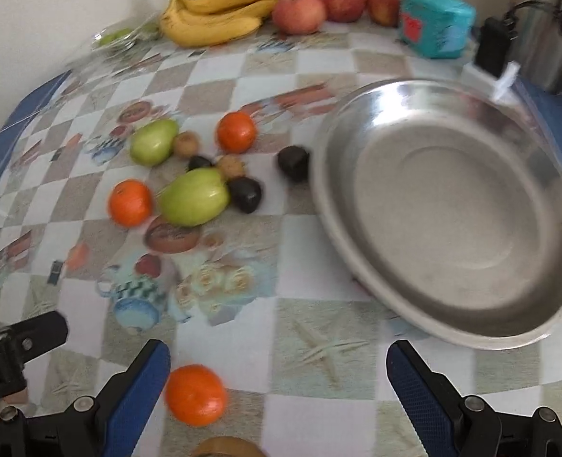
Find out if point x=268, y=25 is farther than 75 cm from the camera
True or false? False
Which one is closer to the lens, point x=347, y=36 or point x=179, y=323, in this image? Answer in a sentence. Of point x=347, y=36 and point x=179, y=323, the one in front from the camera's view is point x=179, y=323.
What is the Euclidean distance between point x=450, y=358 and point x=345, y=329 in centimetres? A rough figure will do. Answer in a sentence. The Euclidean distance from point x=450, y=358 to point x=345, y=329 measures 7 cm.
what is distance of point x=450, y=358 to the camera
Give it in centimetres. A rough figure will do. Answer in a sentence. The distance from the camera to point x=450, y=358 is 15 cm.
Tell me the distance from the viewpoint to point x=345, y=329. Give it in centimetres. A rough figure will do. Answer in a sentence. From where the picture was taken, point x=345, y=329 is about 17 cm away.
Estimate how far from the lens point x=256, y=263 is. Give it in centimetres. A rough figure will do. Answer in a sentence. Measured from the camera, point x=256, y=263 is 20 cm away.
How far into the scene is point x=157, y=333, counting from the camera in centimetres? A rough figure will do. Answer in a sentence. Point x=157, y=333 lies at roughly 18 cm from the camera.
Distance of point x=179, y=323 relative to point x=347, y=36 in centimetres? A rough figure will do. Answer in a sentence. The real-world distance between point x=347, y=36 and point x=179, y=323 is approximately 40 cm.
